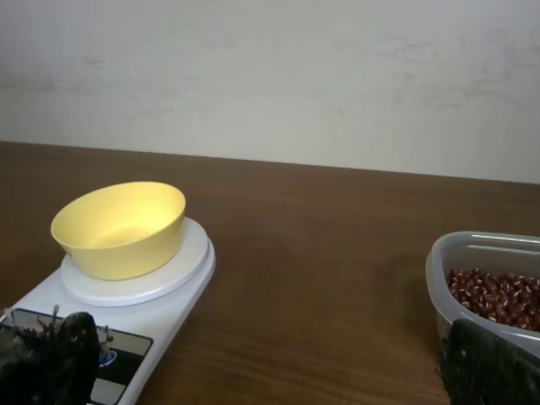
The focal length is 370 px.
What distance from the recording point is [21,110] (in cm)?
76.9

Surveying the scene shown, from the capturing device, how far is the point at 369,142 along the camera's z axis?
1.941ft

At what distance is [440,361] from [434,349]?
0.012 meters

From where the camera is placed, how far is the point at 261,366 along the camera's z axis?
289 millimetres

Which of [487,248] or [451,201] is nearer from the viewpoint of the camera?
[487,248]

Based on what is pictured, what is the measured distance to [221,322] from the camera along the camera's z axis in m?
0.331

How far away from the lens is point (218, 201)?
53.3 cm

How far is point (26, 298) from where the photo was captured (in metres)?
0.336

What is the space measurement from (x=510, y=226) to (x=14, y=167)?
2.694ft

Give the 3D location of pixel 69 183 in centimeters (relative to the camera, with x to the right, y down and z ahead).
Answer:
(-33.4, -3.1, 61.0)

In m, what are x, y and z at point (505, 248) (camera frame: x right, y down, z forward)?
(0.196, 0.038, 0.299)

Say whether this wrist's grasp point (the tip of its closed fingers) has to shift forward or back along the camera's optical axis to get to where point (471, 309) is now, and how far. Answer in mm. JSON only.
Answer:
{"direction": "forward", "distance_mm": 168}

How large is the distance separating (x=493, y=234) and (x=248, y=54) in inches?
17.32

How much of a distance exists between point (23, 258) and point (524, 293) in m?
0.514

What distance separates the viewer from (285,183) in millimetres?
579

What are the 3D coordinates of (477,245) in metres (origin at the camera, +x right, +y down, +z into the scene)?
(0.174, 0.036, 0.303)

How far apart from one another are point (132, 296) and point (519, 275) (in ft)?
1.081

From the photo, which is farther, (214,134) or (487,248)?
(214,134)

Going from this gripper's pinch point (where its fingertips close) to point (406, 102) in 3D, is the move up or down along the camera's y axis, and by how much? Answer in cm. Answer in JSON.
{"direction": "up", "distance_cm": 18.5}

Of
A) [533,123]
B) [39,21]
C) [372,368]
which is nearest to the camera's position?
[372,368]

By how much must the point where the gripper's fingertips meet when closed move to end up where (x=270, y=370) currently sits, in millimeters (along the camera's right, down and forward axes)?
(0, 97, 191)

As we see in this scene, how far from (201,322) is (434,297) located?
0.198m

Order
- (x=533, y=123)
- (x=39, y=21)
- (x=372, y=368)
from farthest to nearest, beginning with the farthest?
(x=39, y=21), (x=533, y=123), (x=372, y=368)

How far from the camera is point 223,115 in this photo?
64.3cm

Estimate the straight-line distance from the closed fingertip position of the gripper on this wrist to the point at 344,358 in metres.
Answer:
0.225

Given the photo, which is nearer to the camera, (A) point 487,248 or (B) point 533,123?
(A) point 487,248

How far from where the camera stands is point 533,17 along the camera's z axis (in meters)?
0.449
